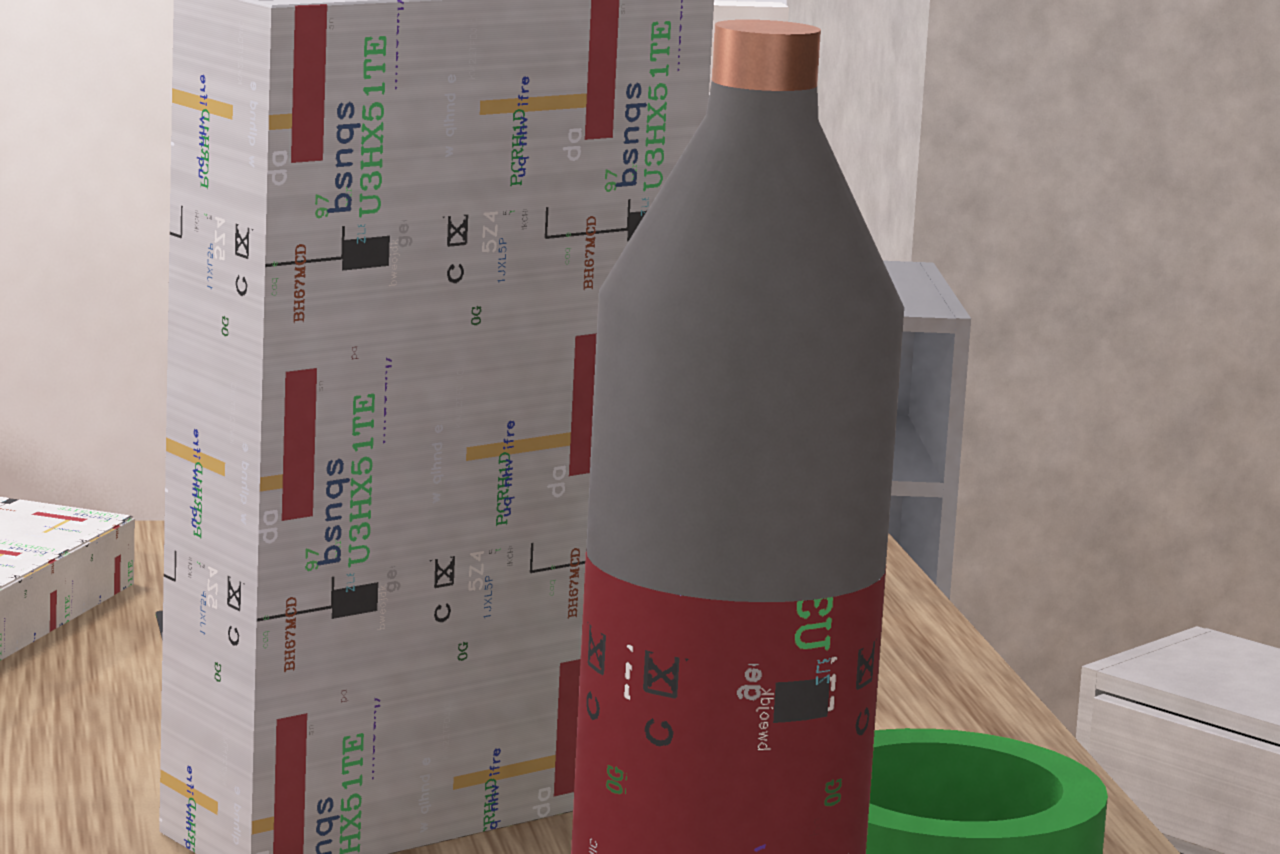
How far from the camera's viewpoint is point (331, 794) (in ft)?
3.770

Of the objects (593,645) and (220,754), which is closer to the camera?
(593,645)

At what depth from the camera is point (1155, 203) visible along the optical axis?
3.671 metres

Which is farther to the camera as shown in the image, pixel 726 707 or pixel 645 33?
pixel 645 33

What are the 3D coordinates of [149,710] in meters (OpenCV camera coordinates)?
(-0.189, 0.109, 1.305)

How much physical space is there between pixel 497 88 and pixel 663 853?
285 millimetres

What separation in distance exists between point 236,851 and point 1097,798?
0.288 metres

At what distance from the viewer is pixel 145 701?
1.315 m

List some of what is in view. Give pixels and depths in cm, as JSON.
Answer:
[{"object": "bottle", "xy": [739, 488], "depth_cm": 94.4}]

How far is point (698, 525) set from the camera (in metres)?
0.949

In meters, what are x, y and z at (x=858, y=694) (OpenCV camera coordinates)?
(0.063, 0.077, 0.979)

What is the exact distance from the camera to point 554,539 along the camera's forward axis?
3.892ft

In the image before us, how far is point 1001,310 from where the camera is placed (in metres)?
3.669

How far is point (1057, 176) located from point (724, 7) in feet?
6.036

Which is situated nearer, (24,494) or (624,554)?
(624,554)

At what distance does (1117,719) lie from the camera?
2.491m

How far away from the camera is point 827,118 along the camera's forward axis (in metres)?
3.998

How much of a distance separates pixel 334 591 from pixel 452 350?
3.54 inches
